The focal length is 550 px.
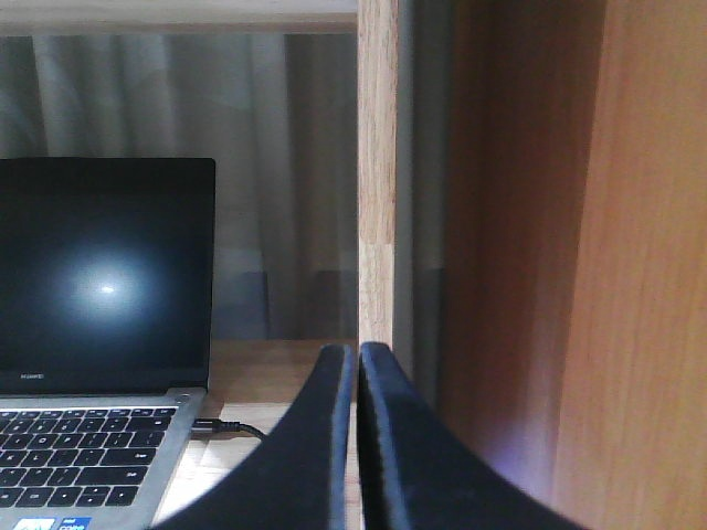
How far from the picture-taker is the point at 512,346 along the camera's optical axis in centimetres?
49.8

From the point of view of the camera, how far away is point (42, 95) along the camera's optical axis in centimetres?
63.3

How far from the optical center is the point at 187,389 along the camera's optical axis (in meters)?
0.488

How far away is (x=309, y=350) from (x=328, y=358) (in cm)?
50.1

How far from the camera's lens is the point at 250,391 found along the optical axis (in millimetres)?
511

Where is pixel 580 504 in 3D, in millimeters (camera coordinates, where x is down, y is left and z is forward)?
(156, -133, 331)

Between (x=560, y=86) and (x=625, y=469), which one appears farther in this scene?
(x=560, y=86)

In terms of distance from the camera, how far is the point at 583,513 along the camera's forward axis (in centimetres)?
32.5

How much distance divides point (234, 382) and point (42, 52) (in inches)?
17.64

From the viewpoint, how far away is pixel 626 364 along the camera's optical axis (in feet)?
1.069

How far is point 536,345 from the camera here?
42.2 centimetres

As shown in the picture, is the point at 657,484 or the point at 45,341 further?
the point at 45,341

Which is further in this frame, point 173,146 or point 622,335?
point 173,146

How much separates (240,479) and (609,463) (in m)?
0.327

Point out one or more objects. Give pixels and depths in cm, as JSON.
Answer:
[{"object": "wood side panel", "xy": [641, 266], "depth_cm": 33.1}]

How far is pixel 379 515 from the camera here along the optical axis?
2.78 inches

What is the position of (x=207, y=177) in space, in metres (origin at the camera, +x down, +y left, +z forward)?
(-0.066, 0.145, 0.529)

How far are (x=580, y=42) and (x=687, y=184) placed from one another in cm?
13.5
